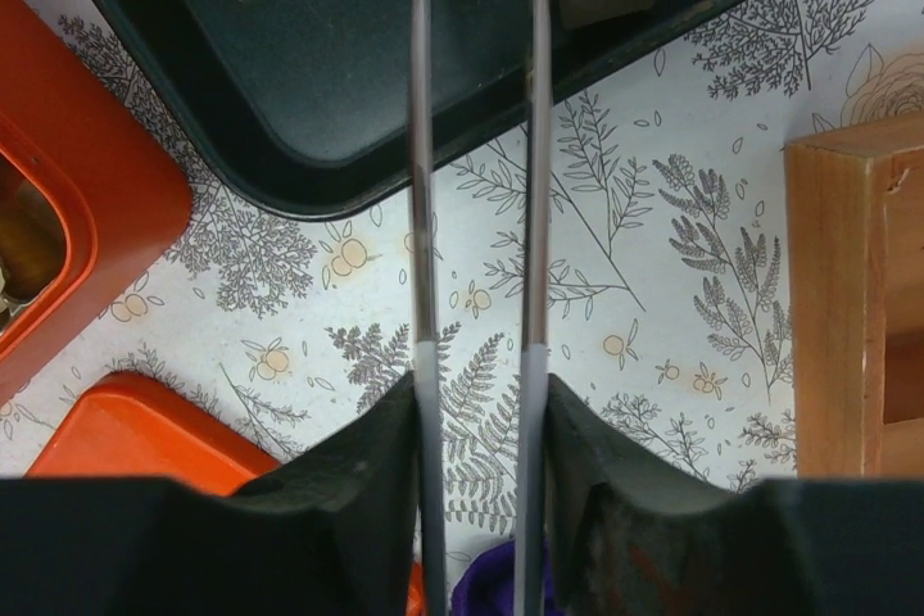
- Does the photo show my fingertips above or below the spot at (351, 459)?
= above
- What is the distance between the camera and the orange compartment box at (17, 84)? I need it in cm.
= 15.9
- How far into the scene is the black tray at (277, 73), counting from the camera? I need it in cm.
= 18.9
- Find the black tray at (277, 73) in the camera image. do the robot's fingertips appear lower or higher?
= lower
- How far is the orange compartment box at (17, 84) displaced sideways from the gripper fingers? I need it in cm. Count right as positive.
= -13.5
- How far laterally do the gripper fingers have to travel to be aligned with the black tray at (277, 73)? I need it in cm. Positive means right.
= -7.0
